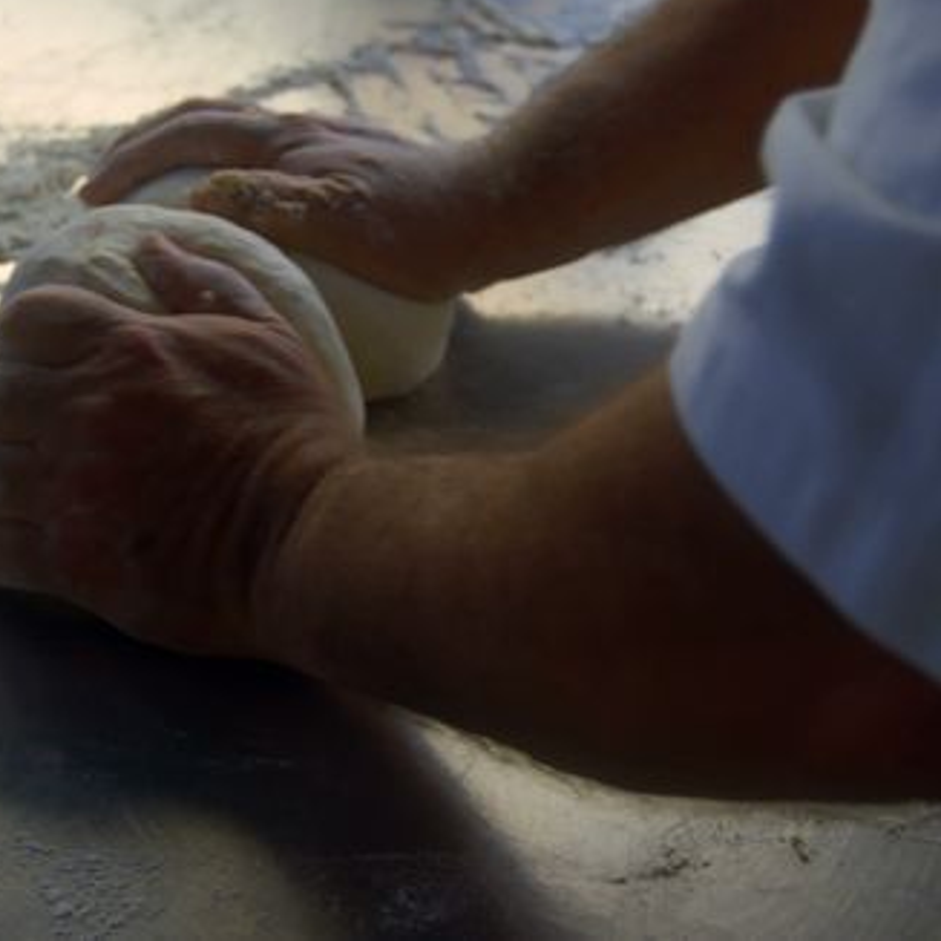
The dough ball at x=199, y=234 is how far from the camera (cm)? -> 92.9
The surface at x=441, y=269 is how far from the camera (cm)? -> 98.4
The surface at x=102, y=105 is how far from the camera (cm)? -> 114.5
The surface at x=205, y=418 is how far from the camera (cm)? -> 84.5
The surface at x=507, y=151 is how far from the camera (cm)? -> 99.3
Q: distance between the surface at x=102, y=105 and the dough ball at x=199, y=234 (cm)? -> 23.3
